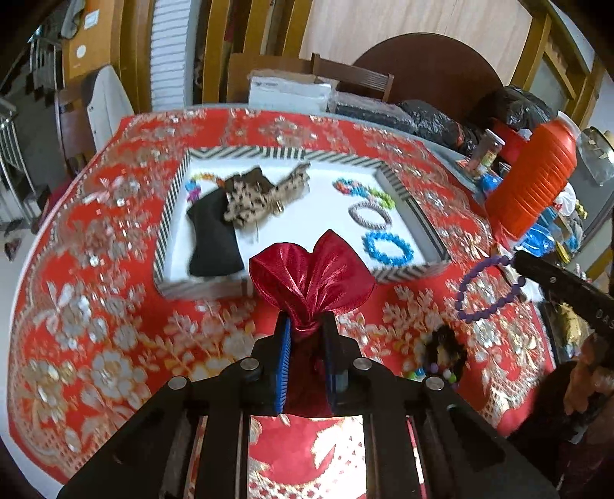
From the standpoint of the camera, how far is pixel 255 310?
0.699ft

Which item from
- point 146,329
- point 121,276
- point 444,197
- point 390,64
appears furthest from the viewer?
point 390,64

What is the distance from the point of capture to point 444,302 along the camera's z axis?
0.264 meters

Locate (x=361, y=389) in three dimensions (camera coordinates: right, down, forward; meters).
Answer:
(0.019, 0.046, 0.072)

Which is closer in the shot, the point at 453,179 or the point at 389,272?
the point at 389,272

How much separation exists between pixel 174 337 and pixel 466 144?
124.1cm

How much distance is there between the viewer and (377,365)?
0.255 ft

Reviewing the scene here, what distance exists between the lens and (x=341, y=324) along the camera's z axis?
222mm

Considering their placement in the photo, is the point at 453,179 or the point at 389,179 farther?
the point at 453,179

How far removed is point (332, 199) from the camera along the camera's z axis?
0.333 meters

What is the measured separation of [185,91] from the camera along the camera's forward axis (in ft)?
2.701

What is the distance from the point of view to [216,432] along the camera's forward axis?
48 millimetres

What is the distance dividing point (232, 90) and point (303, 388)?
1127mm

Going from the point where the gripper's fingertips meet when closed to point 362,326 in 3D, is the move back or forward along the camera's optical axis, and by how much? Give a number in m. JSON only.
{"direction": "forward", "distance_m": 0.094}

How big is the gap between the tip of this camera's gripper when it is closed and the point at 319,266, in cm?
3.1

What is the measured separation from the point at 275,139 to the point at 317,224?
0.250 metres

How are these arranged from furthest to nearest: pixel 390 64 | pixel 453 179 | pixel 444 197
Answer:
pixel 390 64
pixel 453 179
pixel 444 197

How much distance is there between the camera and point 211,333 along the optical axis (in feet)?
0.619

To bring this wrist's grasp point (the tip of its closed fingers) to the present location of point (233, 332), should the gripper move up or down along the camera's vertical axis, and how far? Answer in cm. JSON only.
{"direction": "down", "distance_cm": 3.2}

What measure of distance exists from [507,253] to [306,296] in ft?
1.476

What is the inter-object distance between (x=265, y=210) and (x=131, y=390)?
240 mm

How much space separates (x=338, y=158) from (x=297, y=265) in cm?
30.0

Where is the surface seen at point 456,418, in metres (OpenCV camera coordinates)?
(0.046, 0.049, 0.049)

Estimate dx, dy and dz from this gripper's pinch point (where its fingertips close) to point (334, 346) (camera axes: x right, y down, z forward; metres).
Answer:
(0.011, 0.002, -0.039)

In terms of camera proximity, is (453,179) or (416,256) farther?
(453,179)

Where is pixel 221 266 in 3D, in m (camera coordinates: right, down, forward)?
(-0.077, 0.008, 0.202)

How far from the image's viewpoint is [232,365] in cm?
7.9
